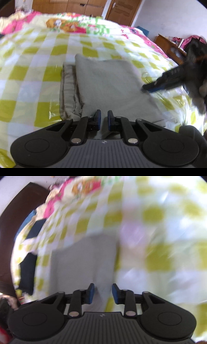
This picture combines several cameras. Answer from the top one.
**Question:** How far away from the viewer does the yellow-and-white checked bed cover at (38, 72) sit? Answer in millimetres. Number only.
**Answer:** 203

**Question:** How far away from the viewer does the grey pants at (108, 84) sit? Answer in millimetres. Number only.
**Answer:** 211

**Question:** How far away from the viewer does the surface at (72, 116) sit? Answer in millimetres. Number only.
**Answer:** 143

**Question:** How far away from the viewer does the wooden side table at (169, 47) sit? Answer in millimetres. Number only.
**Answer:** 1120

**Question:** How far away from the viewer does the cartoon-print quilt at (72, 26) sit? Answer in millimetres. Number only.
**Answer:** 517

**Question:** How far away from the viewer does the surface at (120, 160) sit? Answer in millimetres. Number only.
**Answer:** 42

